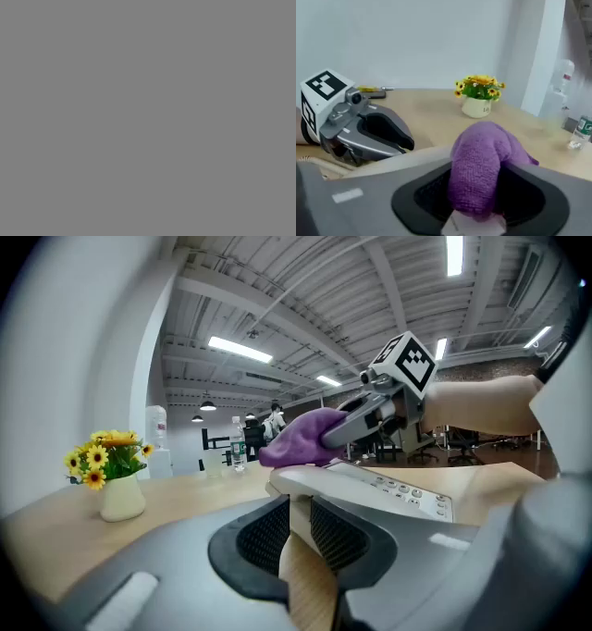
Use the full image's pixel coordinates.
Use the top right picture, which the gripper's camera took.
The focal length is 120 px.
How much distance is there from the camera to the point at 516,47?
86.0cm

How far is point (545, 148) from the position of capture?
296 mm

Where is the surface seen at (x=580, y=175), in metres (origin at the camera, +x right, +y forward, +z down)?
(0.338, 0.179, 0.176)

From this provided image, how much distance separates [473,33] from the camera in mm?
737

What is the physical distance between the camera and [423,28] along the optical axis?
64.4 centimetres

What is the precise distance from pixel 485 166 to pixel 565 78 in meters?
1.795

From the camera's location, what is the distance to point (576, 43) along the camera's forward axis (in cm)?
141.2

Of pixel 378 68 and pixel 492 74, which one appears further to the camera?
pixel 492 74

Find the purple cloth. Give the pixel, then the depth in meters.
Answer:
(478,158), 0.079 meters

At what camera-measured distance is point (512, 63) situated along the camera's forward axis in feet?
3.063

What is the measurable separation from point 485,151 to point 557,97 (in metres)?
1.725

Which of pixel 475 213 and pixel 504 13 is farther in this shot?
pixel 504 13

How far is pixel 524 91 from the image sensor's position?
0.876 metres

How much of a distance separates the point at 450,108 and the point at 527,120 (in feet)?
1.219

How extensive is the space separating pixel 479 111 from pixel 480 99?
0.152 ft

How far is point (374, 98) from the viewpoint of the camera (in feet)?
1.815

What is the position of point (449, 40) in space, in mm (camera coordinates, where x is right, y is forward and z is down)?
(10, 723, -512)
